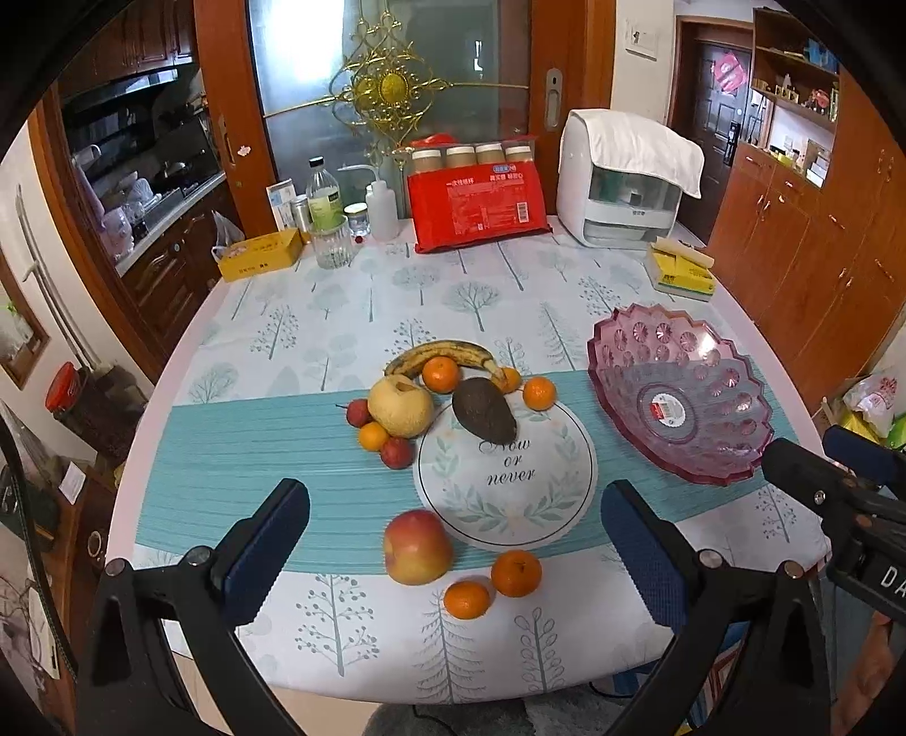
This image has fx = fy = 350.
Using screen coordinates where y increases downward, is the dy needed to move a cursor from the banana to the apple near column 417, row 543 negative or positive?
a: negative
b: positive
b: positive
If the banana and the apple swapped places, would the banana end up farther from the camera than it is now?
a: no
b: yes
a: no
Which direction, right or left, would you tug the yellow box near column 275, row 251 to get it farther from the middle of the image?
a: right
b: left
b: left
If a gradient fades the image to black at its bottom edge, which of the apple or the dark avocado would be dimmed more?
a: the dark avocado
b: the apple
b: the apple
